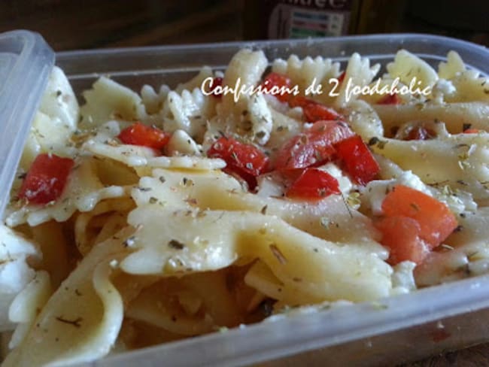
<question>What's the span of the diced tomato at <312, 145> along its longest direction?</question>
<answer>Best guess, 2.1 centimeters.</answer>
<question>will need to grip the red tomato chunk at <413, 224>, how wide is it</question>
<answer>Something like 1.6 centimeters.</answer>
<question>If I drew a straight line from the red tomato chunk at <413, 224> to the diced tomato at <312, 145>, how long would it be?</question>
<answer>Straight line: 4.0 centimeters.</answer>
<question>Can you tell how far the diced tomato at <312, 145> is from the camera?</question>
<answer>About 23.5 centimeters from the camera.</answer>
